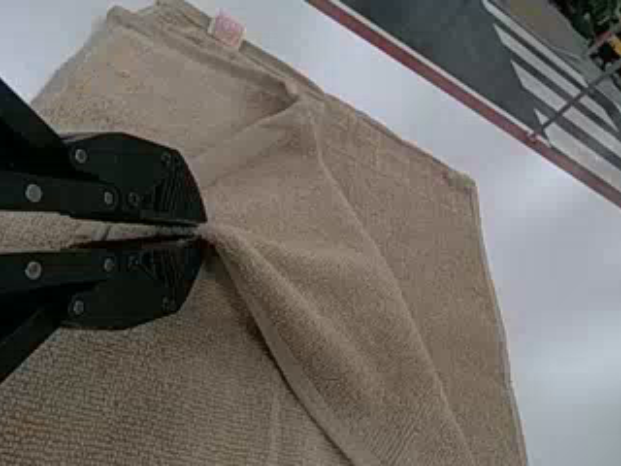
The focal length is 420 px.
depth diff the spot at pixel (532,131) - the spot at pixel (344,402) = 3.16 m
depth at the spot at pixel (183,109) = 0.28 m
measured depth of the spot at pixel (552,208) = 0.51 m
